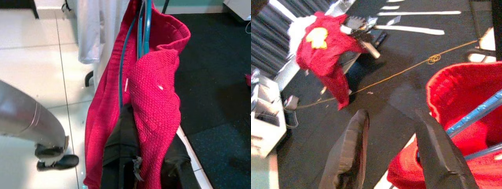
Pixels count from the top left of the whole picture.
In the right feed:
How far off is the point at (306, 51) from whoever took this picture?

That's 1280 mm.

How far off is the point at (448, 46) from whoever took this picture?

That's 1073 mm.

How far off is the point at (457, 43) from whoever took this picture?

That's 1048 mm.

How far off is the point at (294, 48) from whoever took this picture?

That's 1550 mm.

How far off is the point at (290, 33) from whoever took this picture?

That's 1535 mm.

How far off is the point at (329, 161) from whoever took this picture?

That's 67 mm.

